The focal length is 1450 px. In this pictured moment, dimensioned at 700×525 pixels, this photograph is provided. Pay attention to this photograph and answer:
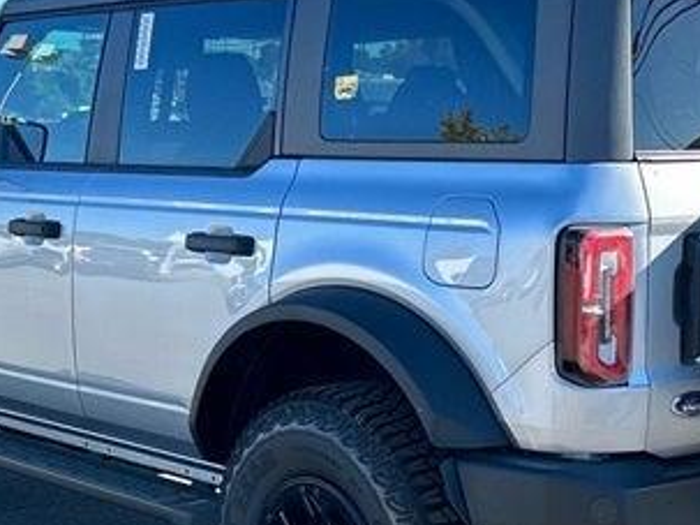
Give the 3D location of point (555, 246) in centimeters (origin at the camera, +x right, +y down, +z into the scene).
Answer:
(45, -4, 317)

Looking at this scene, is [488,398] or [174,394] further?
[174,394]

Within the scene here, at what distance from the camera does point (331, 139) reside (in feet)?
12.7

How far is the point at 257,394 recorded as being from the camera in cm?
416

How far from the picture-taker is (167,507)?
13.7ft

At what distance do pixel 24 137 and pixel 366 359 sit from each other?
6.21 feet

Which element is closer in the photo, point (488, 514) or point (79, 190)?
point (488, 514)

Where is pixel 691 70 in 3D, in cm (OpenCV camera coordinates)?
(82, -46, 346)

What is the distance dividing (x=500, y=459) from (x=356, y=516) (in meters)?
0.44

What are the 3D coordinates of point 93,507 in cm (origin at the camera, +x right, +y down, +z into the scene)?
(-106, 101, 601)

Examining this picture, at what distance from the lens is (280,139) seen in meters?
4.02

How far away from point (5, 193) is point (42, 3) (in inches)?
26.8

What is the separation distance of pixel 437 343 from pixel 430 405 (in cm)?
16

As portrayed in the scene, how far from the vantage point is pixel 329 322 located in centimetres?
356

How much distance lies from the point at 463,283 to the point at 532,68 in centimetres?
53

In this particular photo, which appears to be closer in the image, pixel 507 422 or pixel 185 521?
pixel 507 422

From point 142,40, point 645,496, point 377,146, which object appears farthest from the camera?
point 142,40

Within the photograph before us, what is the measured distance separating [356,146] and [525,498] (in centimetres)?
108

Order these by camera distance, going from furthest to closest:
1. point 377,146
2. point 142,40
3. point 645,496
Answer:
point 142,40
point 377,146
point 645,496

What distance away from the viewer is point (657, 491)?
316cm

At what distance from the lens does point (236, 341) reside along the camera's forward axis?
3922 millimetres

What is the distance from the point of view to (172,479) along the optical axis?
4.53 m

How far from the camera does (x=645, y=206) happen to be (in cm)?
320
